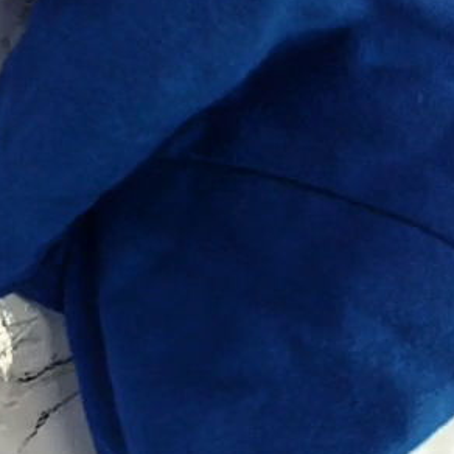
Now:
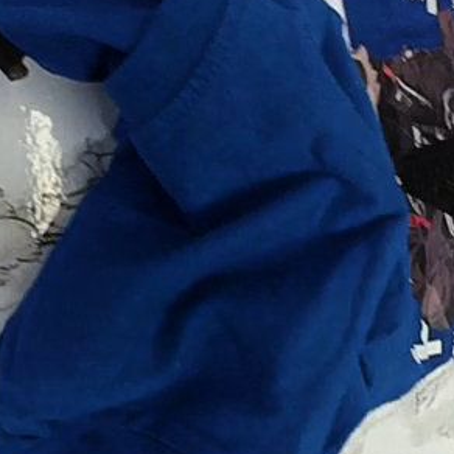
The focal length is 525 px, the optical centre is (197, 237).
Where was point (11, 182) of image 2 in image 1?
out of view
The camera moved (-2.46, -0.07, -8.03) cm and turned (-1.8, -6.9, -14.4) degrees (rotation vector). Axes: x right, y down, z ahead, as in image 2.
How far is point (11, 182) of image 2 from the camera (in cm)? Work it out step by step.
Match in image 1: out of view, so can't triangulate
Estimated depth ≈ 17.5 cm
